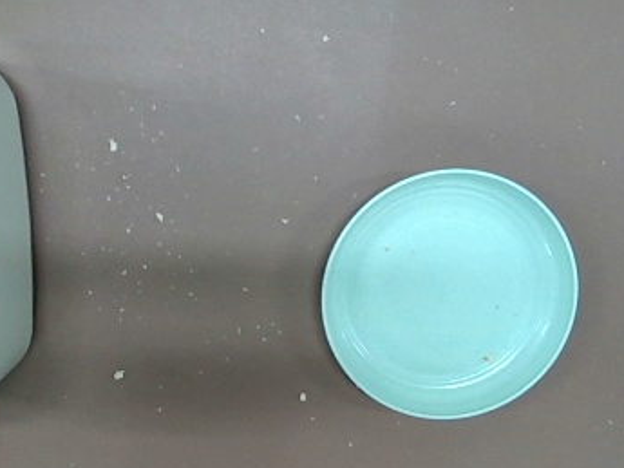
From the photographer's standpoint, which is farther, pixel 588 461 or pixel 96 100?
pixel 588 461

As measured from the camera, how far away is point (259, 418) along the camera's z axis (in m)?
0.573

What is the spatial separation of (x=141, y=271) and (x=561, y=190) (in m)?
0.335

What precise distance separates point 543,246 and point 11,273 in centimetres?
40.0

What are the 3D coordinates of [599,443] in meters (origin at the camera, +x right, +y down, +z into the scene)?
(0.239, 0.175, 0.603)

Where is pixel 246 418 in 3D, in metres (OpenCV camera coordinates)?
(-0.054, 0.152, 0.572)

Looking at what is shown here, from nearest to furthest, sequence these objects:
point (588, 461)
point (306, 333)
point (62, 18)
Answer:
point (62, 18) → point (306, 333) → point (588, 461)

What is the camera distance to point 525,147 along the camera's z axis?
56.0 centimetres

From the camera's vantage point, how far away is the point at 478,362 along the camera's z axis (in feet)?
1.892

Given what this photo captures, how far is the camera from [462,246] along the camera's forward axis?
0.562 m

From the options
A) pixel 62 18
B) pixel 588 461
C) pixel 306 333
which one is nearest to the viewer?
pixel 62 18

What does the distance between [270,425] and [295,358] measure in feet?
0.201

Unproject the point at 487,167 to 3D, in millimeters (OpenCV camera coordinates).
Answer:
(134, -52, 559)

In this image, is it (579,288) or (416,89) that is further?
(579,288)

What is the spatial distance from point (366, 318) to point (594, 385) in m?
0.200

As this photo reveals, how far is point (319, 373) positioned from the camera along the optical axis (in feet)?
1.877

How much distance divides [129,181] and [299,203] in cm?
13.3

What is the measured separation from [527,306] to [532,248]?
0.154 feet

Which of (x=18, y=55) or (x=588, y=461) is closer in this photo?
(x=18, y=55)

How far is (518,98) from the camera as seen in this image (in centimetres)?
55.3

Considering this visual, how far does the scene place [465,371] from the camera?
577 millimetres

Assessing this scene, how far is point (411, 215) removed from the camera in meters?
0.554

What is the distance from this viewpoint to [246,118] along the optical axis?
0.537 m
